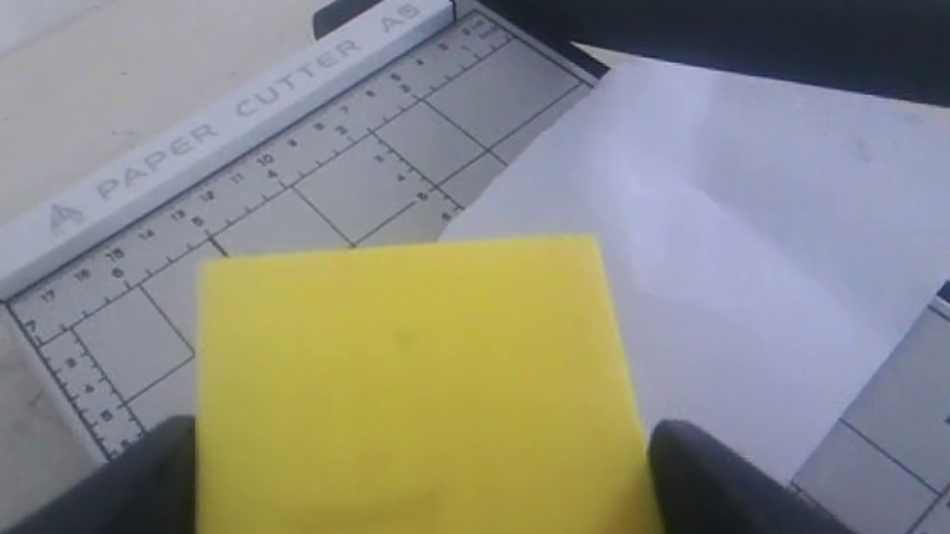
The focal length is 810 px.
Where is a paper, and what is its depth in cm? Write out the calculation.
Pixel: (781, 224)
Edge pixels: (581, 102), (892, 347)
Apparent span = sqrt((892 - 581)^2 + (347 - 102)^2) = 396 px
Real span: about 10.6 cm
Distance = focal length * real span / apparent span = 810 * 10.6 / 396 = 21.7 cm
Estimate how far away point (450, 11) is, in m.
0.269
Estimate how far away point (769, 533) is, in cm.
8.6
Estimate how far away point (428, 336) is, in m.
0.114
